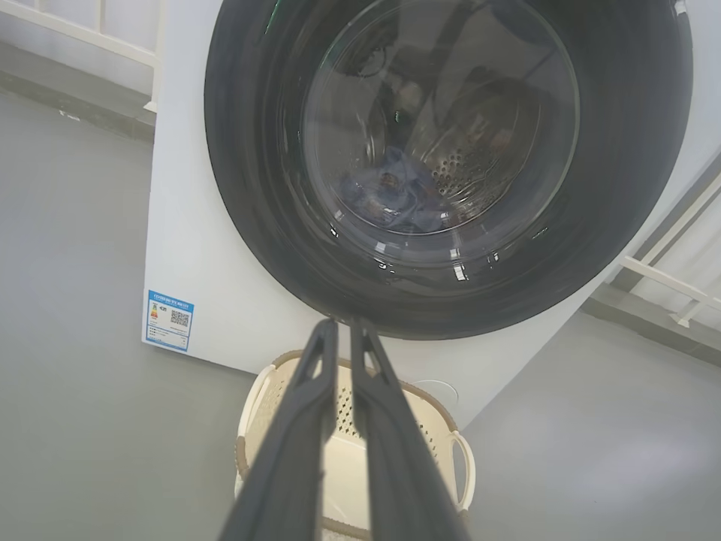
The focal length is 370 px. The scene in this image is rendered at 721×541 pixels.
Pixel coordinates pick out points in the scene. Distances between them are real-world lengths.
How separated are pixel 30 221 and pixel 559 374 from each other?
1.35 meters

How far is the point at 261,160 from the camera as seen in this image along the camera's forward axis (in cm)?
39.5

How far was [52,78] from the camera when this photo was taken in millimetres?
1106

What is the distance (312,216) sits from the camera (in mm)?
445

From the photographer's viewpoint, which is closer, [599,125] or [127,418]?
[599,125]

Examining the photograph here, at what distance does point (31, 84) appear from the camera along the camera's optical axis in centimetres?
105.9

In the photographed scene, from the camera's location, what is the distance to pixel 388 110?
43.8 centimetres

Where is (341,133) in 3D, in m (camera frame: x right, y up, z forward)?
(-0.023, 0.162, 0.441)

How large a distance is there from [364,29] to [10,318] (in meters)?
0.66

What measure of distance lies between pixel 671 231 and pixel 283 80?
1.65m

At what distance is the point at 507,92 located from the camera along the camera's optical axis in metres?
0.40

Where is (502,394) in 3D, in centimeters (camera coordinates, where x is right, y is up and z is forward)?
(33.8, -29.6, 86.2)

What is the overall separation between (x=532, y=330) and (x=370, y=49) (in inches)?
16.96

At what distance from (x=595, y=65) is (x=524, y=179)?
133mm

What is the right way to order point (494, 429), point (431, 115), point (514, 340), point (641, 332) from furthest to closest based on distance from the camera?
1. point (641, 332)
2. point (494, 429)
3. point (514, 340)
4. point (431, 115)

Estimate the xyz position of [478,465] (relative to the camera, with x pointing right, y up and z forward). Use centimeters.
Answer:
(22.0, -36.5, 66.5)

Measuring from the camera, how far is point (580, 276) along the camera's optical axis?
437 mm

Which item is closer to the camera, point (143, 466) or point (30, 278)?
point (143, 466)

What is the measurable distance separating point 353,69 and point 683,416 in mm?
1426

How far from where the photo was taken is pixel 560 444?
31.55 inches

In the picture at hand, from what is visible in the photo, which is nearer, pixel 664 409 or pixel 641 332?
pixel 664 409

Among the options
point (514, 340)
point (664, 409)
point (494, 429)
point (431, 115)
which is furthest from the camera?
point (664, 409)

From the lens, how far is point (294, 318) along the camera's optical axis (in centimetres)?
54.1
